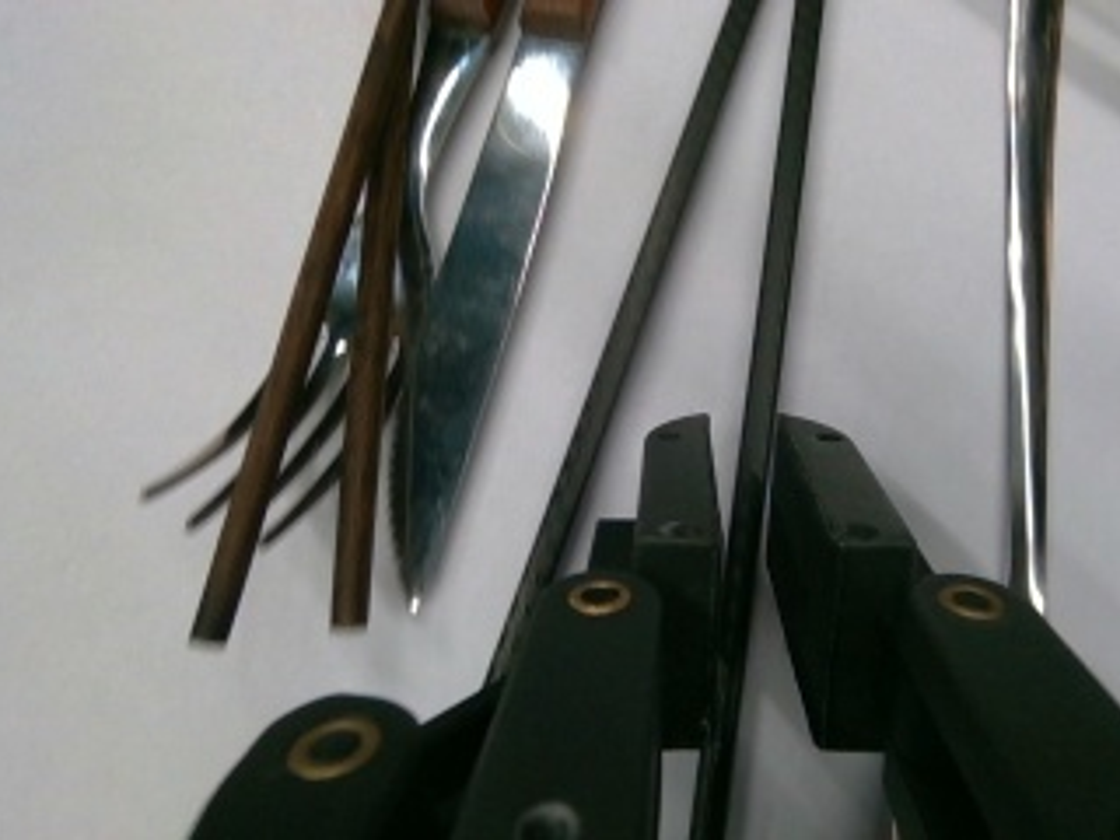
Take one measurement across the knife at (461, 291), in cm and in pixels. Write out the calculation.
Actual span: about 1.4 cm
Edge pixels: (434, 283), (511, 308)
Span in the image = sqrt((511 - 434)^2 + (308 - 283)^2) = 81 px
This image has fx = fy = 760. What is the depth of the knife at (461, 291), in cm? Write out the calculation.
Distance from the camera = focal length * actual span / span in the image = 760 * 1.4 / 81 = 13.1 cm
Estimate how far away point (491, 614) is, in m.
0.113
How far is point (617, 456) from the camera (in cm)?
12.1
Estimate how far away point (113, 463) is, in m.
0.123
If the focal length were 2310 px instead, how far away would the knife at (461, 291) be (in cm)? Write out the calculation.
Distance from the camera = focal length * actual span / span in the image = 2310 * 1.4 / 81 = 39.9 cm
